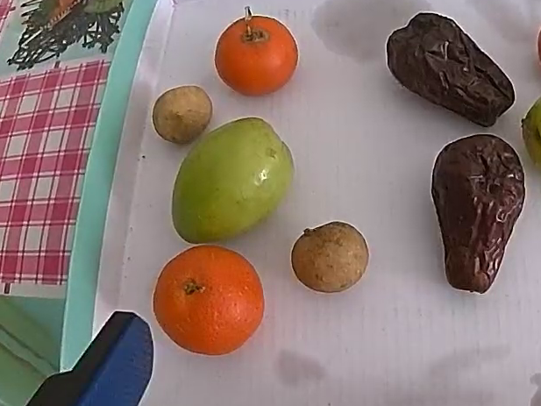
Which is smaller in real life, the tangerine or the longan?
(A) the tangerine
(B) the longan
B
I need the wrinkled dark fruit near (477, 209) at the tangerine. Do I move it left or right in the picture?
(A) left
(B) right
A
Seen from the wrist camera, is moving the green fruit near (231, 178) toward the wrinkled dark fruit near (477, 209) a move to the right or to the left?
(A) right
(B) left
A
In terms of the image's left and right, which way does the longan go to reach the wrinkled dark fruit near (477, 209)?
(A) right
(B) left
A
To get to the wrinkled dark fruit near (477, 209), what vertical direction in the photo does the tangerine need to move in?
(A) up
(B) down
A
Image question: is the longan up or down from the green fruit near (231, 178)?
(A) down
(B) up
A
